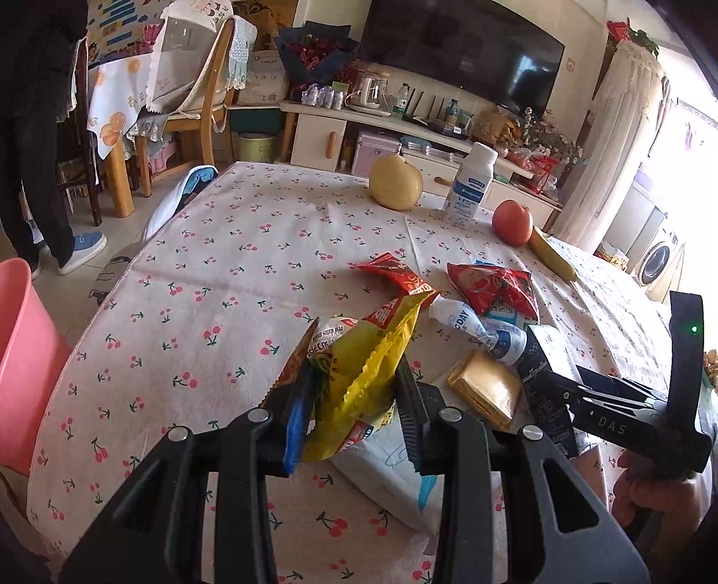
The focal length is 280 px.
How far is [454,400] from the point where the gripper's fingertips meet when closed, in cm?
9.2

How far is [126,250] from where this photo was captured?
18.80 inches

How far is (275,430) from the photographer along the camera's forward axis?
0.067 m

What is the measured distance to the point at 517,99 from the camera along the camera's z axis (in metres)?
1.165

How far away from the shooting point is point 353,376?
0.091 m

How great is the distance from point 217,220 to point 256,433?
28.9cm

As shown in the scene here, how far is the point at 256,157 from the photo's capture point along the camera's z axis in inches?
51.15

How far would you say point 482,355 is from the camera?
204mm

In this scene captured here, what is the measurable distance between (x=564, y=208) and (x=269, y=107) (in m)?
1.899

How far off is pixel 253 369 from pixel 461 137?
159.4cm

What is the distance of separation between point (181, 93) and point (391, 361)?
138.1 centimetres

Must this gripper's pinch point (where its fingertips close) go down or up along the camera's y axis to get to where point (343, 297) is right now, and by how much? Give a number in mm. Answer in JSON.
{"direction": "up", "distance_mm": 31}

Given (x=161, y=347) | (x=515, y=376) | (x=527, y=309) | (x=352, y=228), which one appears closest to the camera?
(x=161, y=347)

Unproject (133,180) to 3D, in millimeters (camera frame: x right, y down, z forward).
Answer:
(-1238, -630, 1069)

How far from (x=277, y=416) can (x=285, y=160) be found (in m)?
1.487

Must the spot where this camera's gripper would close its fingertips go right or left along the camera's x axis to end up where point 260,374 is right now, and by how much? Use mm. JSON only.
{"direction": "left", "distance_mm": 64}

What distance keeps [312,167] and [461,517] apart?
1474mm

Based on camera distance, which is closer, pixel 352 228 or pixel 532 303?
pixel 532 303

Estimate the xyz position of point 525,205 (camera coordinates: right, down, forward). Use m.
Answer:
(1.062, -0.551, 1.414)

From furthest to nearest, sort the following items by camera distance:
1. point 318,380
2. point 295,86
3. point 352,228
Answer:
point 295,86
point 352,228
point 318,380

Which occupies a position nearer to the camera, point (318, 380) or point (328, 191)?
point (318, 380)

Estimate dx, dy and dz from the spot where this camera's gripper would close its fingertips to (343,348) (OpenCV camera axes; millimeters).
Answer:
(-4, -15, -33)

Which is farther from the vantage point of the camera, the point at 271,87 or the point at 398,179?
the point at 271,87

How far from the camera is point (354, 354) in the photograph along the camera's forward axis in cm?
9.5

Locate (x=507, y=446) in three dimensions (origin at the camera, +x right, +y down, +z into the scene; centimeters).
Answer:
(4.5, 4.5, 6.3)

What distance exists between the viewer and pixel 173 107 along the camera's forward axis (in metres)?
0.833

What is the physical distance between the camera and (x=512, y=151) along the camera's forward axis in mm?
1262
